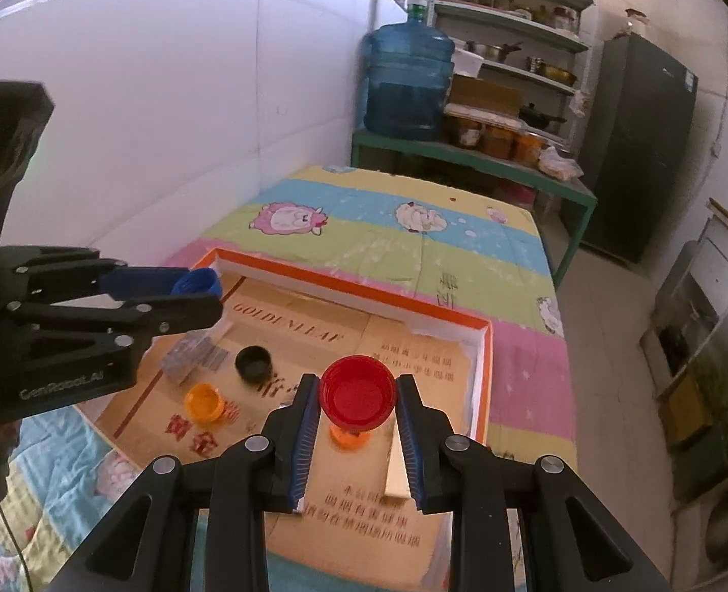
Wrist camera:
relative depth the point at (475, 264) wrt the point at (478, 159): -17.2 inches.
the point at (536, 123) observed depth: 61.8 inches.
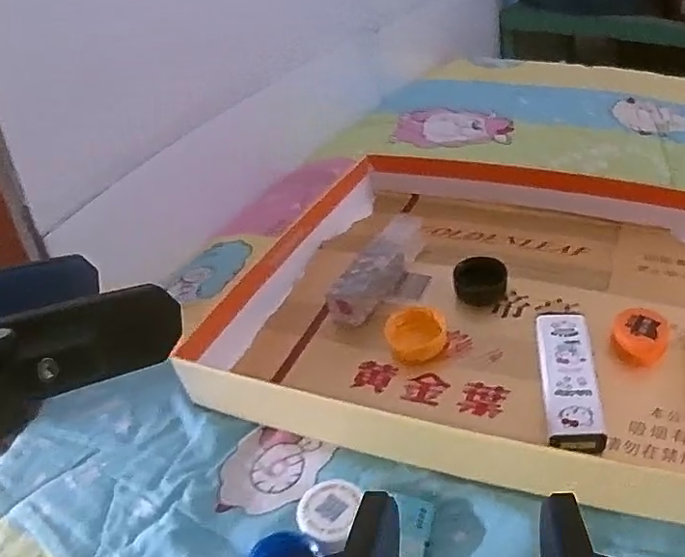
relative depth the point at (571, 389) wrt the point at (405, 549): 1.5 inches.
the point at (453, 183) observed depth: 16.3 inches.
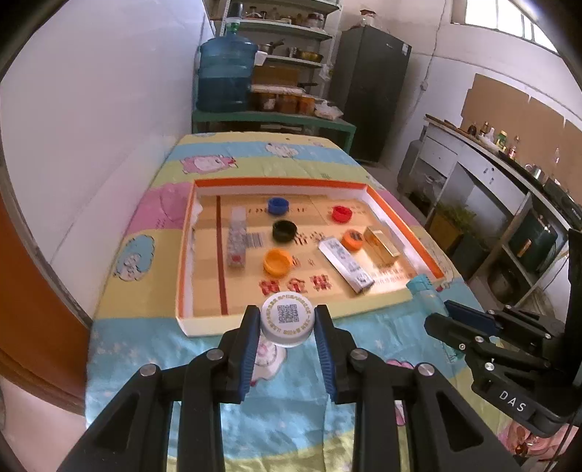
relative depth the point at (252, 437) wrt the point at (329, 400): -1.2 inches.
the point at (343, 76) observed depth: 65.8 inches.
